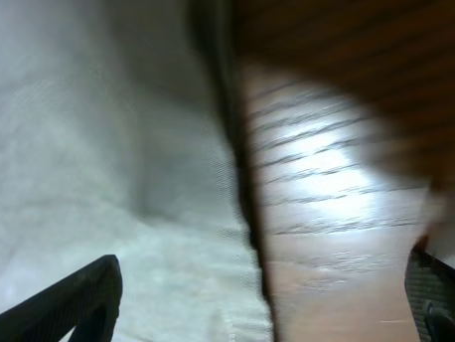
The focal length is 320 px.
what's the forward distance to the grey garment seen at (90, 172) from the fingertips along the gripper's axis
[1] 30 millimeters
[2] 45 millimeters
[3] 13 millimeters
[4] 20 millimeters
1
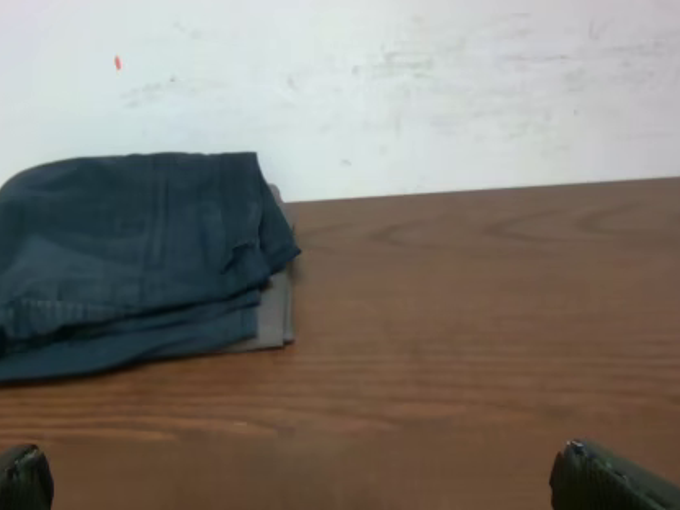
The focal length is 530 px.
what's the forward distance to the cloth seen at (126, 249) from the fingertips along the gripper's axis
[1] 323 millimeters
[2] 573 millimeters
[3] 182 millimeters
1
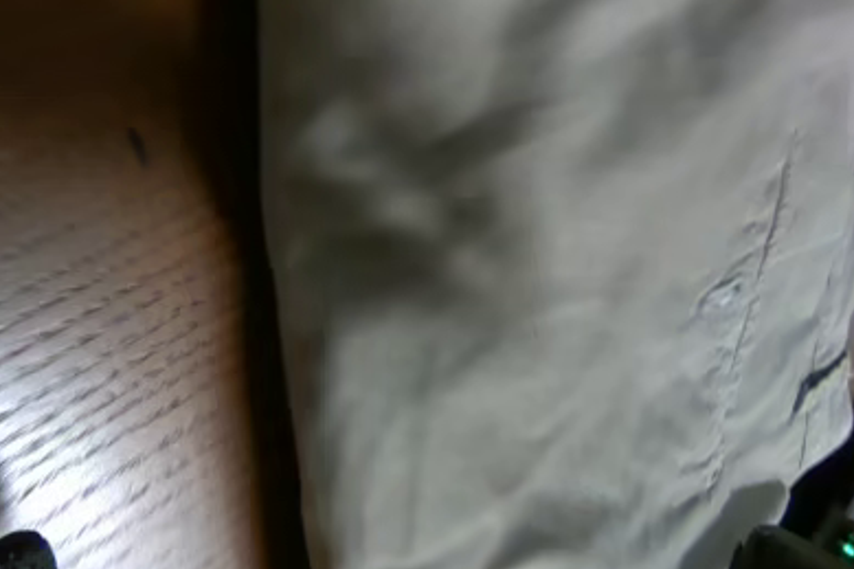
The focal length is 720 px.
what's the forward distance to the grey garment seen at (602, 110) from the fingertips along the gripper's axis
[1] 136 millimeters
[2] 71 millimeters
2
